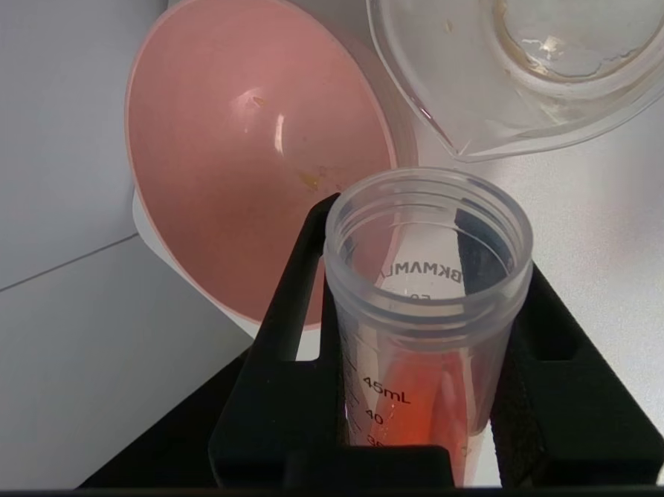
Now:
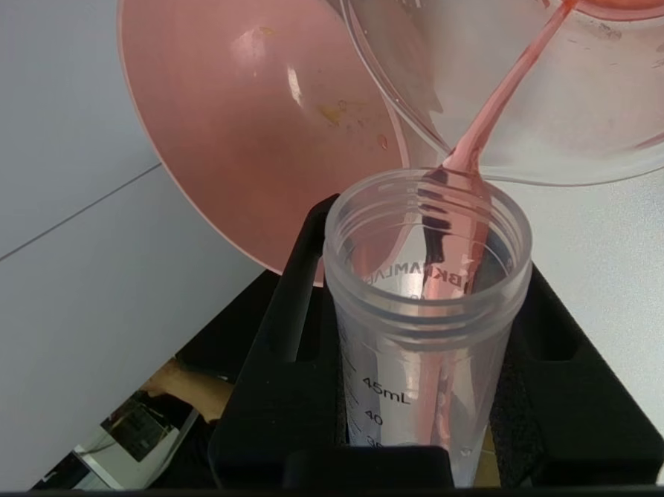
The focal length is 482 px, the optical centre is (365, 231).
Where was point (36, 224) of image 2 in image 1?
out of view
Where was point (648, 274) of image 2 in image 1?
[606, 323]
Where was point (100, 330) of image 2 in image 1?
[20, 428]
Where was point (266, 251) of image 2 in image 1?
[242, 302]
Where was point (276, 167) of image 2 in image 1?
[255, 227]
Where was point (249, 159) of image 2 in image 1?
[229, 217]
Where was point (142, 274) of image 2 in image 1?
[81, 364]
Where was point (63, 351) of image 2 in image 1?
out of view
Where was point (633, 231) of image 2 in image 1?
[589, 280]
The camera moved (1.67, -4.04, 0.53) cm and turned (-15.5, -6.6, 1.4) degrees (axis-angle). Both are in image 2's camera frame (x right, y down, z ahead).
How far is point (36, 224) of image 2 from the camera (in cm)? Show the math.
In image 1: out of view, so can't triangulate
Estimated depth: about 32.1 cm
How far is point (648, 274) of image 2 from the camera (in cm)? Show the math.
In image 1: (606, 323)
Lens distortion: small
Without the rotation = (606, 323) rotated by (15.5, 6.6, -1.4) degrees = (677, 186)
Disparity in y = 186 - 274 = -88 px
Pixels from centre = 186 - 231 = -45 px
Depth = (focal length * move down - pixels from centre * move ahead) / disparity = (482 * (-4.04) - (-45) * 0.53) / (-88) = (-1947.28 - (-23.85)) / (-88) = -1923.43 / (-88) = 21.9 cm
